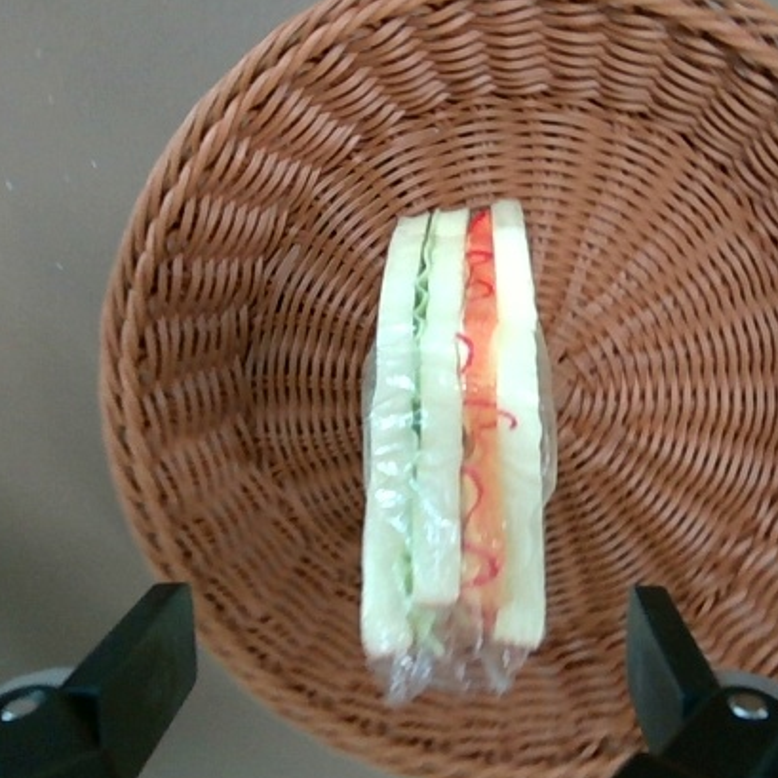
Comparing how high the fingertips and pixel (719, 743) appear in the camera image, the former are higher.
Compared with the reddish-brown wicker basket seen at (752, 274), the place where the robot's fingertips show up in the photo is lower.
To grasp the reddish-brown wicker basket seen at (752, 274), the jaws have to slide right.
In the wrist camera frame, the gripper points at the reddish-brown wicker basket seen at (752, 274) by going up.
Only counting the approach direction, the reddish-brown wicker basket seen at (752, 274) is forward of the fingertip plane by 5.0 inches.
